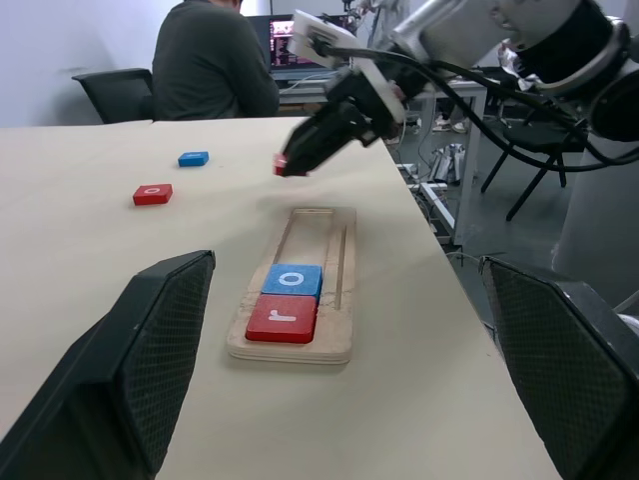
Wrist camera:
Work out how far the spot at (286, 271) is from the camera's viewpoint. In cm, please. 22.4 centimeters
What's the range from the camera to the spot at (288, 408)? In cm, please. 15.5 centimeters
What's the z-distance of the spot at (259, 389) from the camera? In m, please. 0.165 meters
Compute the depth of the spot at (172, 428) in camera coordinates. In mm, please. 74 millimeters
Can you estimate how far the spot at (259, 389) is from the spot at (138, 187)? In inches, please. 10.9 inches
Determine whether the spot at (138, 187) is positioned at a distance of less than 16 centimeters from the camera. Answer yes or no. No
